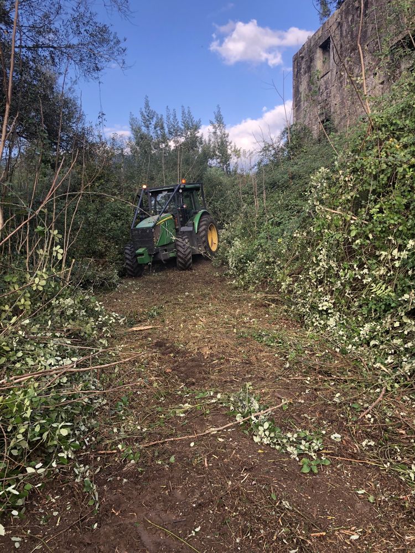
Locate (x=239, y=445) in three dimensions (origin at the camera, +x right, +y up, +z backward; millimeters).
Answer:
(237, -1242, -2465)

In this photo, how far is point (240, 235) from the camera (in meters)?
8.01

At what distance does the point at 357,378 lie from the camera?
3.18 m

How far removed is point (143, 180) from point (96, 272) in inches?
400

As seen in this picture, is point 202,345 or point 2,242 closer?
point 2,242

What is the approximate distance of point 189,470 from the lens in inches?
89.7

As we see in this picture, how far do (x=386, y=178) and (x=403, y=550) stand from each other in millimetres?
3516

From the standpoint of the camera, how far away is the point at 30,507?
2.03m

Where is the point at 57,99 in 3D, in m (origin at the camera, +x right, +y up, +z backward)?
(-3.07, 3.61, -6.87)

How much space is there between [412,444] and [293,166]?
891cm

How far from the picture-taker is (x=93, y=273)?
6840mm

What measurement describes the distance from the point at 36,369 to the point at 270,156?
36.6 ft

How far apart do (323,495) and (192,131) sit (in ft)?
81.0

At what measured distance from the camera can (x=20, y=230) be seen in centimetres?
422

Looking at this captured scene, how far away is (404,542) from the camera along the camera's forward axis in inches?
70.0

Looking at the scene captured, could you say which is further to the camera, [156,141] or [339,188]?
[156,141]

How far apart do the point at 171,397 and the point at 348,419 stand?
1.54m

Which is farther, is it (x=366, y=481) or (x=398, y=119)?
(x=398, y=119)

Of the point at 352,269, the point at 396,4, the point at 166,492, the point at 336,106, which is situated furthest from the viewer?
the point at 336,106

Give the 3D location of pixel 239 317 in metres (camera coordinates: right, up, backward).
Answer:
(0.47, -0.61, -4.98)

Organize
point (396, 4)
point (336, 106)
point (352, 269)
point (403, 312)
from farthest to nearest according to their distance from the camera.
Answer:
point (336, 106) → point (396, 4) → point (352, 269) → point (403, 312)

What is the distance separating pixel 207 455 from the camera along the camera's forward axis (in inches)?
94.0

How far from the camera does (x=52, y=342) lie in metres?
3.10
